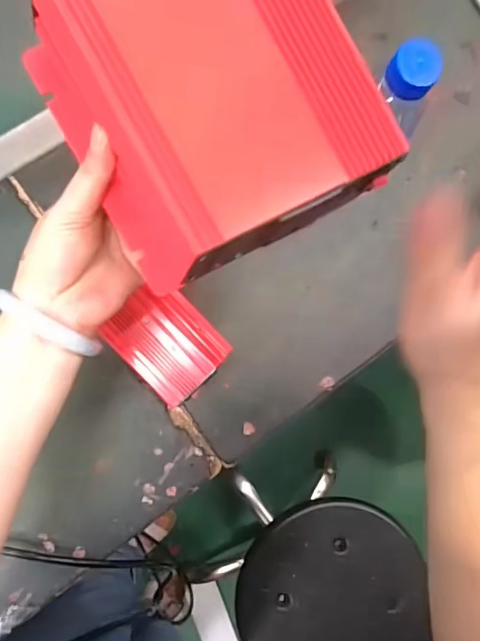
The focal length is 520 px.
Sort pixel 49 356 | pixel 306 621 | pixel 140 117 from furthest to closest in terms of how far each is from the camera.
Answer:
1. pixel 306 621
2. pixel 49 356
3. pixel 140 117

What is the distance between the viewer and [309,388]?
1.960ft

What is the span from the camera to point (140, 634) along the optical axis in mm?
780

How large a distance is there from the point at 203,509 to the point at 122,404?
0.821 meters

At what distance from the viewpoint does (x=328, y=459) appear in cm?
125.9

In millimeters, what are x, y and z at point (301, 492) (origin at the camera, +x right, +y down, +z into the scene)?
(155, 429, 1258)

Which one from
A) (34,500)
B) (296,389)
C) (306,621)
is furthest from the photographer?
(306,621)

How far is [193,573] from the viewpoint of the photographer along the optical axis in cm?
116.6

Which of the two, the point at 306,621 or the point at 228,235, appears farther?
the point at 306,621

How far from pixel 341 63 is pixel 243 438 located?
388mm

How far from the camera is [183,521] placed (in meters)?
1.248

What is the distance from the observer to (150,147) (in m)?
0.267

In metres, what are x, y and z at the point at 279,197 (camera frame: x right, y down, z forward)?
(0.021, -0.064, 0.284)

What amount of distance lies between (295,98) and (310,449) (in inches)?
42.39

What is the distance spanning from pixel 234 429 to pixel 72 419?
0.177m

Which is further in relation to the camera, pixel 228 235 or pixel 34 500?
pixel 34 500

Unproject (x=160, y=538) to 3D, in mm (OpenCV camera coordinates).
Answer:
(-188, 512, 1173)

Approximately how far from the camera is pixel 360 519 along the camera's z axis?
2.737ft

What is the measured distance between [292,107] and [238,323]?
1.085 ft

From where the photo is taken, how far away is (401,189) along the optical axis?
2.122 ft

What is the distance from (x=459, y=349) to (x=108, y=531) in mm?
433

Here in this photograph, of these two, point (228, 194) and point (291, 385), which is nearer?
point (228, 194)

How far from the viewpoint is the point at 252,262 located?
60.3 centimetres
